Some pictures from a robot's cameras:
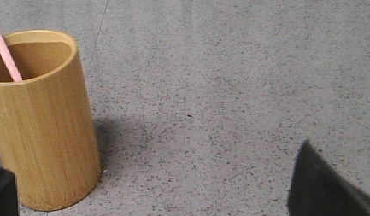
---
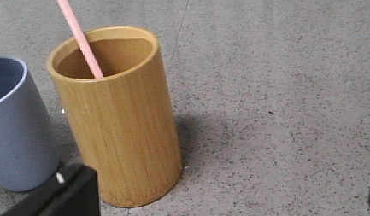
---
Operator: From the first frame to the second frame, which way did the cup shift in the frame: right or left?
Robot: Right.
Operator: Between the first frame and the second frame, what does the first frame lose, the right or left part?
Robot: Left.
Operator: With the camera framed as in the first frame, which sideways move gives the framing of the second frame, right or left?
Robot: Left.
